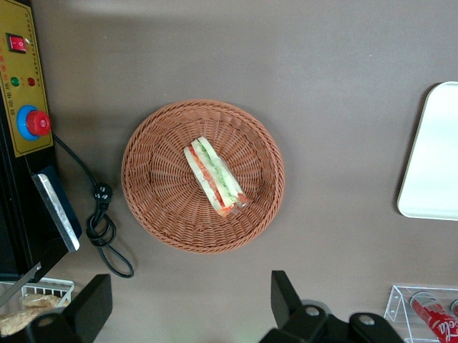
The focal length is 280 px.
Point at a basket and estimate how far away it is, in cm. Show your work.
Pixel: (154, 207)
Endpoints: (121, 176), (284, 176)
Span in pixels = 284 - 121 = 163 px
True span ≈ 29.3 cm
Depth = focal length × true span / span in pixels = 280 × 29.3 / 163 = 50.3 cm
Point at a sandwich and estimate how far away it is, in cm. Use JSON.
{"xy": [215, 178], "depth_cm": 45.2}
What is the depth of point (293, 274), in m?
0.620
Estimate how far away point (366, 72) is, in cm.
48.7
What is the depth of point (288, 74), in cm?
49.0
